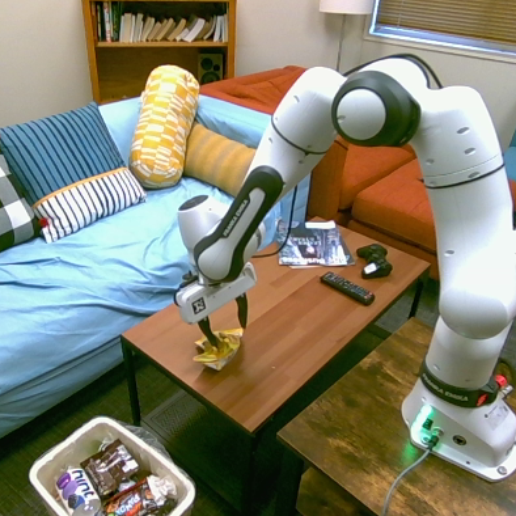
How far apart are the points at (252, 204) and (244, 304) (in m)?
0.378
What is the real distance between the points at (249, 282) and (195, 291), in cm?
14.7
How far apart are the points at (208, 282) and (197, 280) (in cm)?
2.9
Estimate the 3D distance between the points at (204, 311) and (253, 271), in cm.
14.7
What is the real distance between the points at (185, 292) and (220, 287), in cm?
8.8
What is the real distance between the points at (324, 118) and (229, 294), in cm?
48.4
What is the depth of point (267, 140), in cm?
86.6
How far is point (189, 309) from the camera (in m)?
1.110
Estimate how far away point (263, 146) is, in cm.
87.2
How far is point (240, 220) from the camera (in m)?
0.905
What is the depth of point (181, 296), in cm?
110.6
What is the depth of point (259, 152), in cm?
87.6
